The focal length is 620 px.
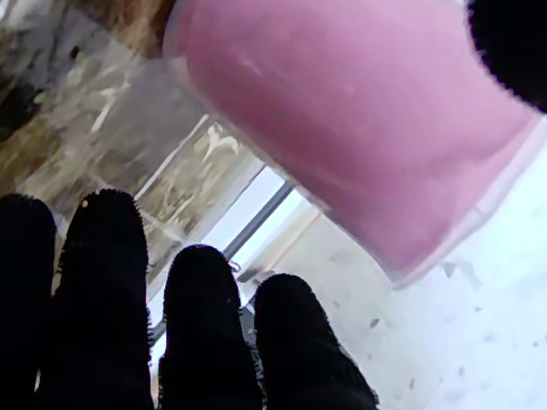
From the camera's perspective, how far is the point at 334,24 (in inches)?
5.13

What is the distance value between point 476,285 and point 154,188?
0.332 metres

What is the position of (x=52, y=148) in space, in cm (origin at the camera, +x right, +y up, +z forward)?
(-5.5, 1.4, 15.1)

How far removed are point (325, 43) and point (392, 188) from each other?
3.3 centimetres

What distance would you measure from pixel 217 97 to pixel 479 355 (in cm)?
41.1

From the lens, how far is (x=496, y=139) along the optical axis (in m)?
0.125

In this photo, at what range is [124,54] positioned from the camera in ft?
0.480

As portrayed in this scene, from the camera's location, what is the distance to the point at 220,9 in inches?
5.40

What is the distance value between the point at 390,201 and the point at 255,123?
3.6cm

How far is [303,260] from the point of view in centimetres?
51.6

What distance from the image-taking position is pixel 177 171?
0.261 meters

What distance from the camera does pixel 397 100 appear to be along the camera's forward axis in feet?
0.417

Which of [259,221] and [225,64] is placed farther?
[259,221]

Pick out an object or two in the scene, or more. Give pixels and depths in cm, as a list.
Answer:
- pink cup [344, 73]: 12.9 cm

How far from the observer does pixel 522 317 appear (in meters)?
0.500

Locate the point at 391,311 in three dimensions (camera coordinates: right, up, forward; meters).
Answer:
(0.090, -0.080, 0.505)

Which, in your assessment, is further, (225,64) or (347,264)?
(347,264)
